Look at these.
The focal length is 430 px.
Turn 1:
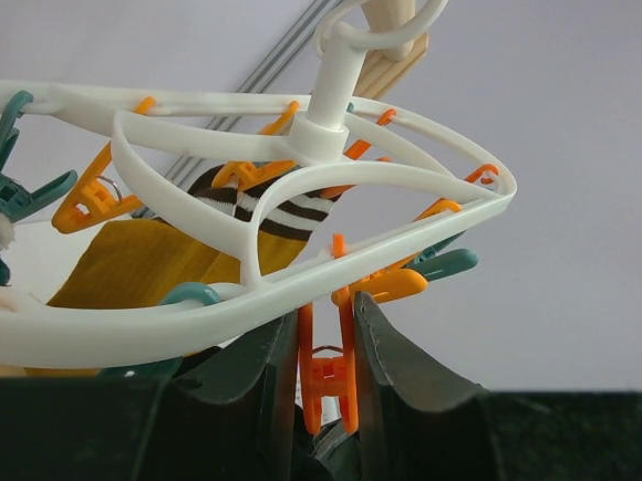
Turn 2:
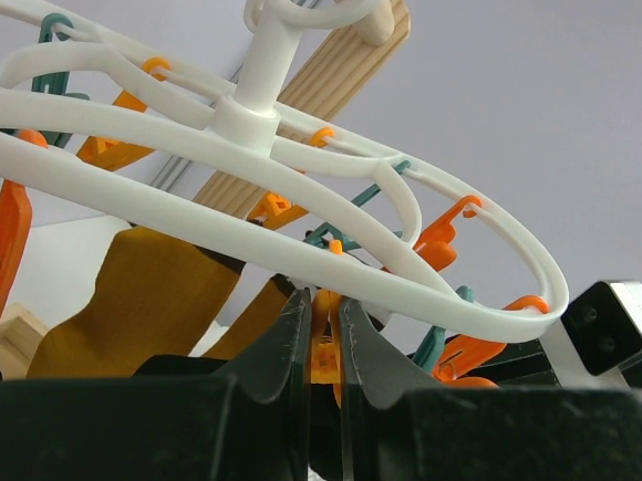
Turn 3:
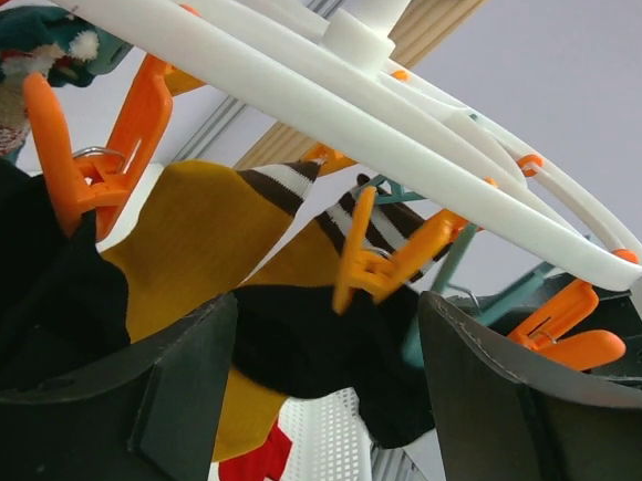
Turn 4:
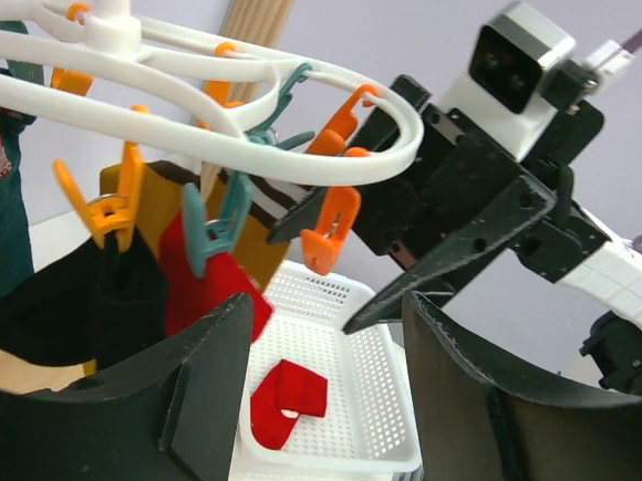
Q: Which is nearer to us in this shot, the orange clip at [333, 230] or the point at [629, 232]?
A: The orange clip at [333, 230].
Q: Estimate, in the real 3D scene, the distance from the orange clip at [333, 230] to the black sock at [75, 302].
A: 132mm.
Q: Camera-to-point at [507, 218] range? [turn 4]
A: 217mm.
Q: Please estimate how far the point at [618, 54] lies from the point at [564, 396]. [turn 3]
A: 766mm.
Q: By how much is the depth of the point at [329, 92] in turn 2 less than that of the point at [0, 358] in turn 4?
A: 165mm.
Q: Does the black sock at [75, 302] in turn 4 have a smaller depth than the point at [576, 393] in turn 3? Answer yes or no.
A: No.
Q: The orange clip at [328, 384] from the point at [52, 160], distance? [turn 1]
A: 635mm.
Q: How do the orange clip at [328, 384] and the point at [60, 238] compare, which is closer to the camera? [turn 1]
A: The orange clip at [328, 384].
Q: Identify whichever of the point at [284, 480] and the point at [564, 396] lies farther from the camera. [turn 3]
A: The point at [284, 480].
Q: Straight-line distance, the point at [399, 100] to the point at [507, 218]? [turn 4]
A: 85mm.
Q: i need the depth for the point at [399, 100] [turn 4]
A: 235mm.
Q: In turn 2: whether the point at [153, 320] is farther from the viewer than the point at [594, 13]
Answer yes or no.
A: No.
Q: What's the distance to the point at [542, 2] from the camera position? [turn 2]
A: 659mm.
